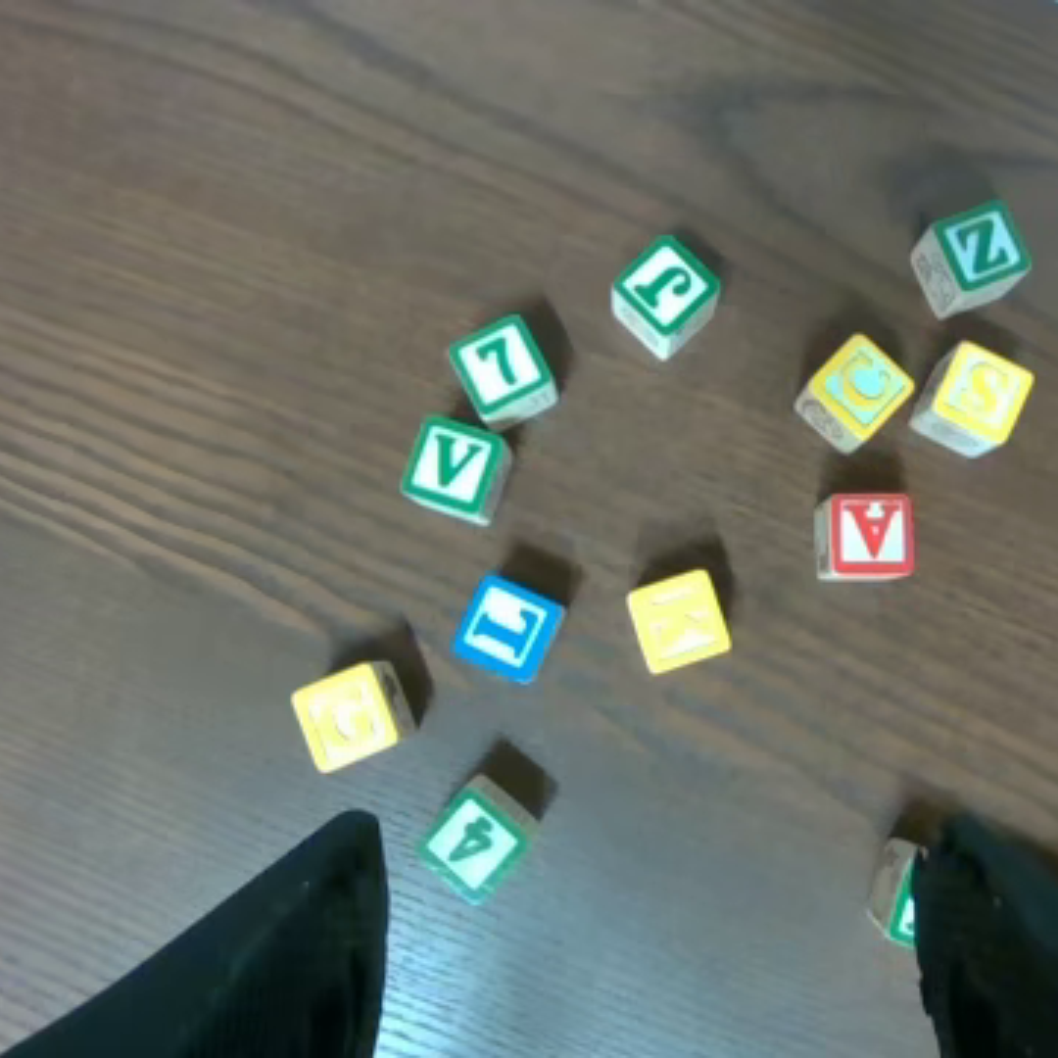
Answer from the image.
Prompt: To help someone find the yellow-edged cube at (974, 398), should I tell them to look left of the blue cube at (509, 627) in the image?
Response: No.

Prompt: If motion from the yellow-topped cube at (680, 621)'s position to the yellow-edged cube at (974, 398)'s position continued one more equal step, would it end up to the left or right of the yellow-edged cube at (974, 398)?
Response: Right.

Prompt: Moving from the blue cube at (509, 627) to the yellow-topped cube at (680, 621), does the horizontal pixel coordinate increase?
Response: Yes.

